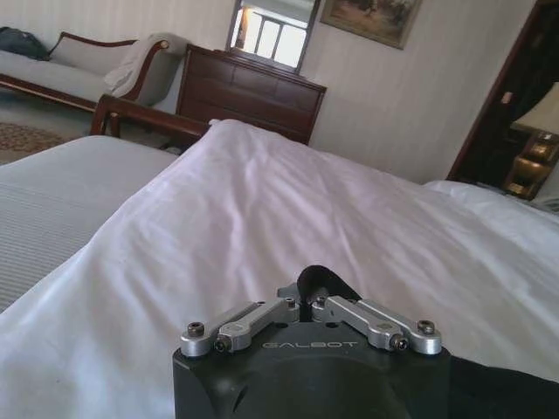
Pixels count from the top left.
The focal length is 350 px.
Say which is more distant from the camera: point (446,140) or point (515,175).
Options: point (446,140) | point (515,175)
point (446,140)
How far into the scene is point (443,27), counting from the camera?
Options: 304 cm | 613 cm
304 cm
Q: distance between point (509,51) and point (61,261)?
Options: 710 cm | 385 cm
385 cm
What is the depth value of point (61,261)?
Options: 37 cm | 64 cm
64 cm
